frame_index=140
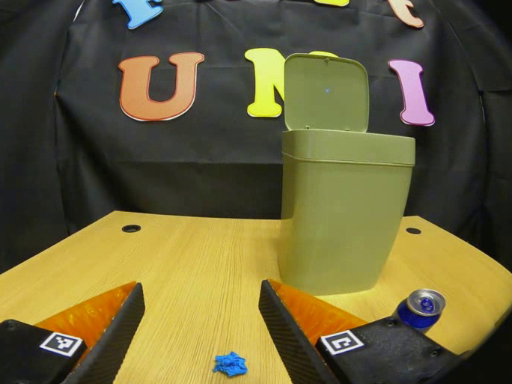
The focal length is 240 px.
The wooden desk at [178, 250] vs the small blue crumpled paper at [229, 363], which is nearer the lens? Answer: the small blue crumpled paper
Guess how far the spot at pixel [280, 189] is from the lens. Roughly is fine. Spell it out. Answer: seven hundred seventy-four millimetres
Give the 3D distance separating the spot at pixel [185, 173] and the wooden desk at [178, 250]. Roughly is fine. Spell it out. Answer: three hundred thirty-seven millimetres
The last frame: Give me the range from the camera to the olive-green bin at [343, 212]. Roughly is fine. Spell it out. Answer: three hundred three millimetres
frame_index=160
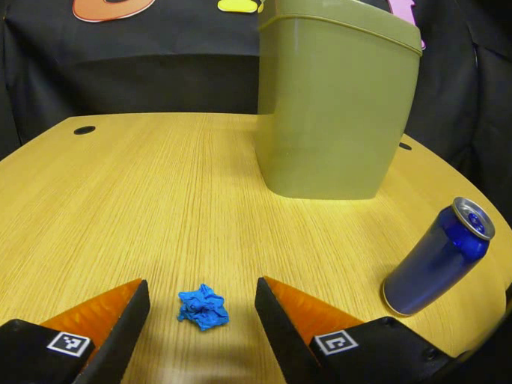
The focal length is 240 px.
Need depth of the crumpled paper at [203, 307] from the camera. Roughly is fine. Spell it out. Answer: one hundred forty-eight millimetres
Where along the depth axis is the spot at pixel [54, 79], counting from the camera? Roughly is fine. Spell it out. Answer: four hundred thirty-seven millimetres
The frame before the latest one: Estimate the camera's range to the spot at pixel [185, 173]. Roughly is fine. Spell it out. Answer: seven hundred twenty-nine millimetres
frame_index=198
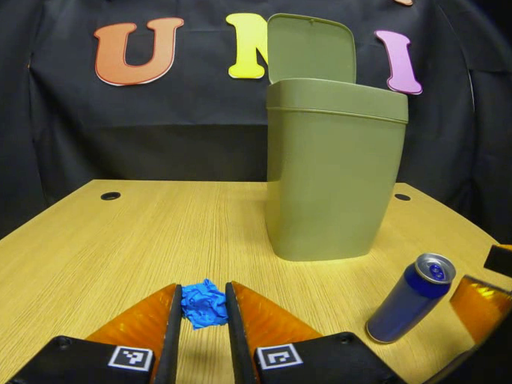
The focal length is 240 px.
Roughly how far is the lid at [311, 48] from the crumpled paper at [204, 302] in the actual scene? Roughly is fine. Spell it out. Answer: four hundred seventy-six millimetres
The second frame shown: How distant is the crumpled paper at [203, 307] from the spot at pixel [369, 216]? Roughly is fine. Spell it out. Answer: two hundred thirty-five millimetres
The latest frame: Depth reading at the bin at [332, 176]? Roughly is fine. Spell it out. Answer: two hundred ninety-one millimetres
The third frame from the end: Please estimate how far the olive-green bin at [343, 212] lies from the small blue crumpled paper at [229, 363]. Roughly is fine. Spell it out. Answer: two hundred forty-seven millimetres
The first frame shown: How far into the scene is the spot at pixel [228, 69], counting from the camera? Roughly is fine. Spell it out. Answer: seven hundred one millimetres
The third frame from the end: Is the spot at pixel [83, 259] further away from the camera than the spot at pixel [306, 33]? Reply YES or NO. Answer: NO
